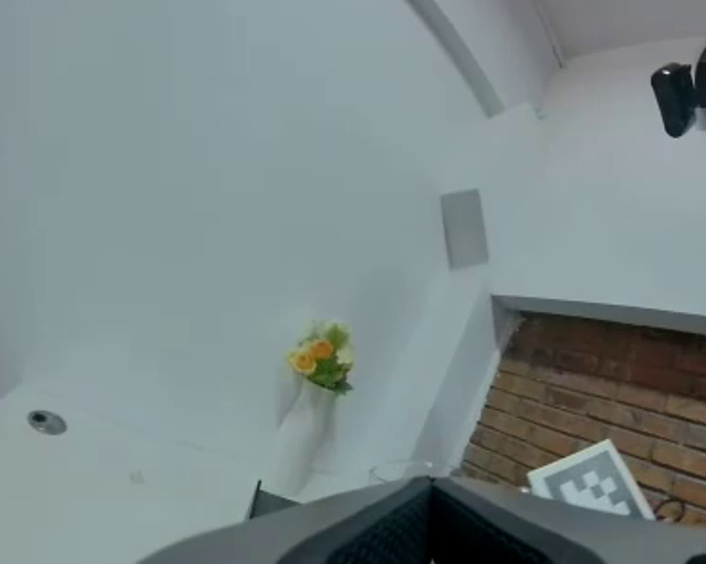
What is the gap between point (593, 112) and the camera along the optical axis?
2.811 feet

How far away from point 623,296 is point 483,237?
40.4 cm

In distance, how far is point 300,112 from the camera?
641mm

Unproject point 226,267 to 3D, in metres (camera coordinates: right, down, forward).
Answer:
(-0.247, -0.032, 0.571)

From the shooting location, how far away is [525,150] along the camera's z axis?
0.868 metres

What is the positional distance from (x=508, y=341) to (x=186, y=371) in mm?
846

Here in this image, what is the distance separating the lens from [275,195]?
62.1 centimetres

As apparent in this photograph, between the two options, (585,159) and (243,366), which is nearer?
(243,366)

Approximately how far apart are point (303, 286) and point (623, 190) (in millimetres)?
904

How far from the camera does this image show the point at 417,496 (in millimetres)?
78

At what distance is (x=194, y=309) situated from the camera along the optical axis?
538 millimetres

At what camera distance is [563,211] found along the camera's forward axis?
28.27 inches

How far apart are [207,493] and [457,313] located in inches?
29.72

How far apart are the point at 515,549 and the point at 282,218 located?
25.44 inches

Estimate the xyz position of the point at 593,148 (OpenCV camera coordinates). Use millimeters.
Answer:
(784, -520, 757)

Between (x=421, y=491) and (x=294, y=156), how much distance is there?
0.676 meters

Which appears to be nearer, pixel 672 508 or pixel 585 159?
pixel 672 508

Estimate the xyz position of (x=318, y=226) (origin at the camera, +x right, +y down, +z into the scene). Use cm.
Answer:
(-7.7, -12.6, 66.9)

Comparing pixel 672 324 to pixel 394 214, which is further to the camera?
pixel 394 214

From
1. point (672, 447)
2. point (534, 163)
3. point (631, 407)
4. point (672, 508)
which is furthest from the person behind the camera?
point (534, 163)

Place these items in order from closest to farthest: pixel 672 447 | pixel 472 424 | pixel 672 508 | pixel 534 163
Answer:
pixel 672 508 → pixel 672 447 → pixel 472 424 → pixel 534 163

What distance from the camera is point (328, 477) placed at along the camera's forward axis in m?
0.639

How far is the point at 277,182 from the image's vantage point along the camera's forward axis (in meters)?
0.622
